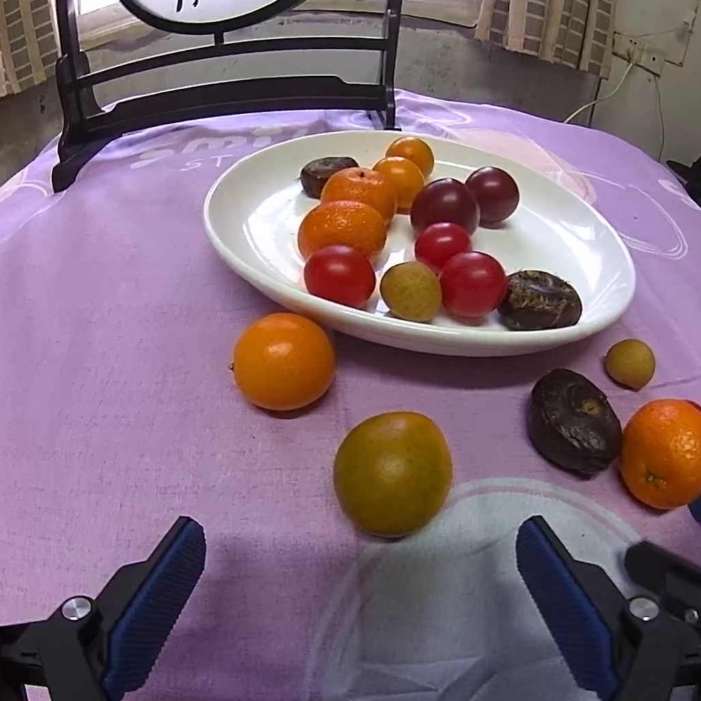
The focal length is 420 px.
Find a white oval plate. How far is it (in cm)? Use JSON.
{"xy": [254, 208], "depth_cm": 23.6}
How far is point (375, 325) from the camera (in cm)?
14.5
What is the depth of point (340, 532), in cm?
13.9
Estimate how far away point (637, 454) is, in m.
0.138
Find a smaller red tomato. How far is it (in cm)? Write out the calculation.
Location: (337, 273)
Endpoints: (306, 263), (375, 284)
Size in the image = √((375 - 306)² + (284 - 263)²) = 72 px
Physical size ≈ 3.1 cm
Distance from the camera = focal length · physical size / size in the image = 420 · 3.1 / 72 = 18.1 cm
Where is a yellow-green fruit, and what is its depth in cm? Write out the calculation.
Location: (394, 467)
Endpoints: (393, 412), (393, 537)
Size in the image = 537 - 412 = 125 px
Physical size ≈ 3.8 cm
Distance from the camera = focal length · physical size / size in the image = 420 · 3.8 / 125 = 12.8 cm
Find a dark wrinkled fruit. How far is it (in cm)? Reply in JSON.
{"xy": [576, 433], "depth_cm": 14.5}
